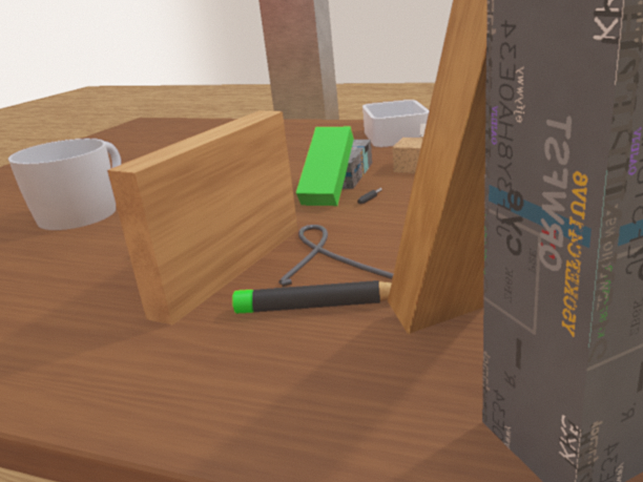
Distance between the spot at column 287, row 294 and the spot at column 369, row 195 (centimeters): 23.0
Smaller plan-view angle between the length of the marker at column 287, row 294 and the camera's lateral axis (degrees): 3
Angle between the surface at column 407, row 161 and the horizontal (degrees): 90
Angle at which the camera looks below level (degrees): 24
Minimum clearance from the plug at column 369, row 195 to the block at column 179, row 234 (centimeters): 8.2
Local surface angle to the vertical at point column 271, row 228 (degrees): 0
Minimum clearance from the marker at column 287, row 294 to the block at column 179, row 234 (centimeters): 3.3
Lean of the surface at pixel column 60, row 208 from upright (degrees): 7
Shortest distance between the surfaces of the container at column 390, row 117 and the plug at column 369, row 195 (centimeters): 19.3
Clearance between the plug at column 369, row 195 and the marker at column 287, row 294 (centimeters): 19.5
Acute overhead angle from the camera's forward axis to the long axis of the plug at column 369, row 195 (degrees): 41
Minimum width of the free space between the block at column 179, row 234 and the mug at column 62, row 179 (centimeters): 19.7
